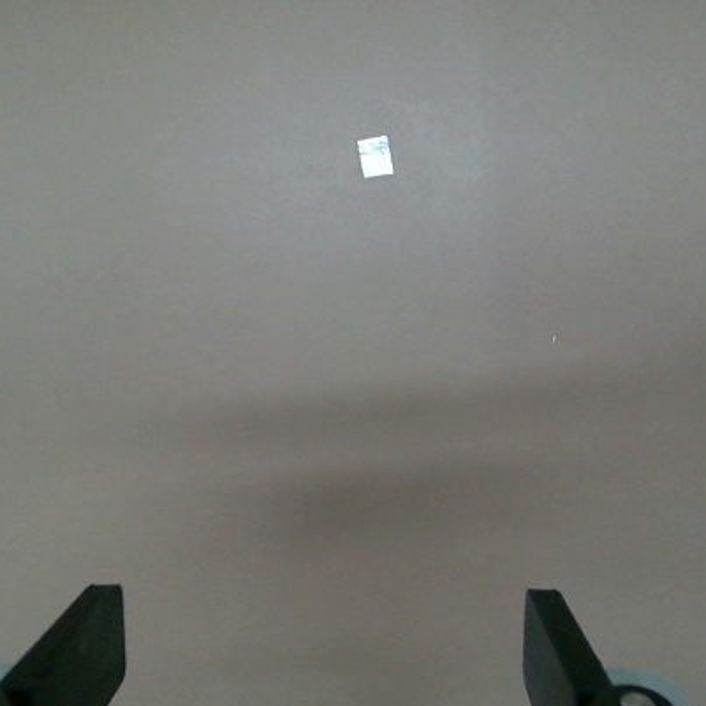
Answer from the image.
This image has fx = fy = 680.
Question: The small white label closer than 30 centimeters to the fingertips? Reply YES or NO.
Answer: NO.

